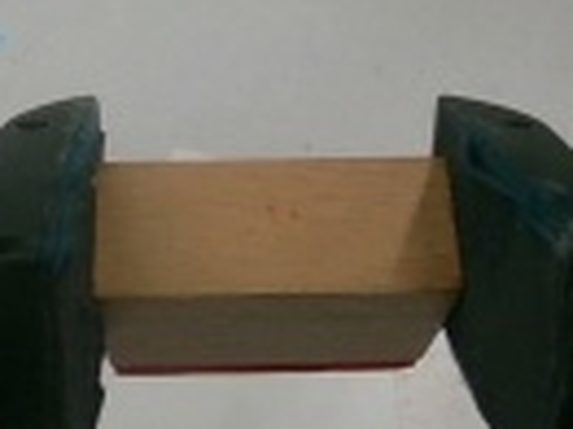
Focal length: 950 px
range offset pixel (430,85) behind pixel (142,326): 14.0 cm
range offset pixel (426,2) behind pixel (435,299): 15.3 cm
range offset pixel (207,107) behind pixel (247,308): 14.3 cm
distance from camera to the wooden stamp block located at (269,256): 8.3 cm
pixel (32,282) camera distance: 6.6 cm
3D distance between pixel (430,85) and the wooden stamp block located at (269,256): 15.0 cm
